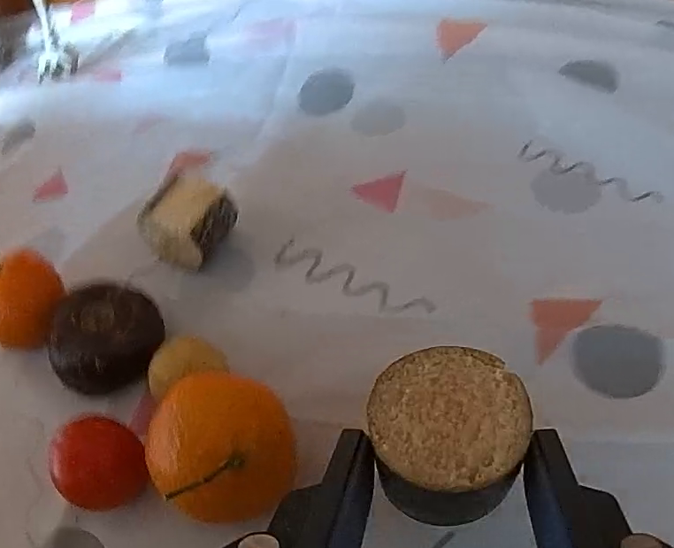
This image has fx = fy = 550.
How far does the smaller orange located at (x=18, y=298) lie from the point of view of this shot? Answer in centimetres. 17.9 cm.
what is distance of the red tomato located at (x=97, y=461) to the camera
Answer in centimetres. 13.8 cm.
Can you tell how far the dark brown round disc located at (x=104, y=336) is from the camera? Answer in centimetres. 16.9 cm.
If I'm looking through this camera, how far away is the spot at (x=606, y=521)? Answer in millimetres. 74 mm.
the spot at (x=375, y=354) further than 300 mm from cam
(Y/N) N.
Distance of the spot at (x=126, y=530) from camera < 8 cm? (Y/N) N.
